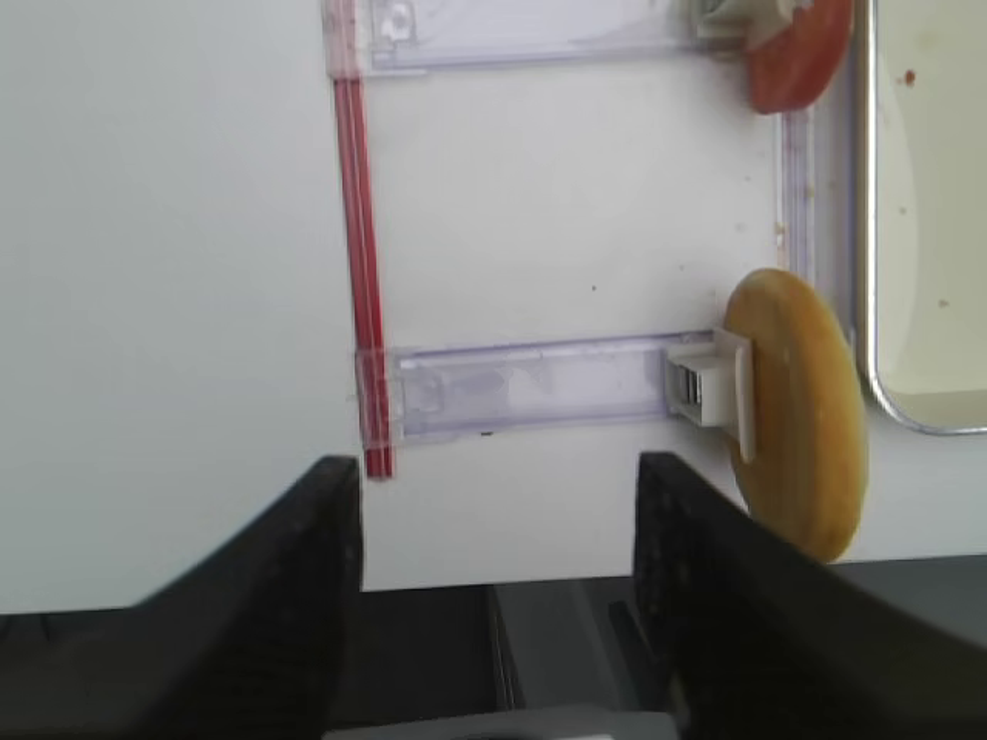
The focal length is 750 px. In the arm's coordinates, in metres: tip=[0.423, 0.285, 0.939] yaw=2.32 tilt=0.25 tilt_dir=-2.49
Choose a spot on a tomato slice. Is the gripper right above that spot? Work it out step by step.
Tomato slice: at (790, 68)
Spot straight below the gripper: (482, 348)
Error right in the picture ~ 0.097 m
Error up in the picture ~ 0.095 m
Picture right, in the arm's axes = (cos(yaw), sin(yaw)) = (cos(2.32), sin(2.32)) = (-0.681, 0.732)
Picture up, in the arm's axes = (-sin(yaw), cos(yaw)) = (-0.732, -0.681)
Move = error right * picture right + error up * picture up = 0.097 * (-0.681, 0.732) + 0.095 * (-0.732, -0.681) = (-0.136, 0.006) m
New position = tip + move = (0.423, 0.285) + (-0.136, 0.006) = (0.287, 0.291) m
Length of the move = sqrt((-0.136)**2 + 0.006**2) = 0.136 m
Lined up (within 0.02 m)? 0.136 >= 0.02, so no
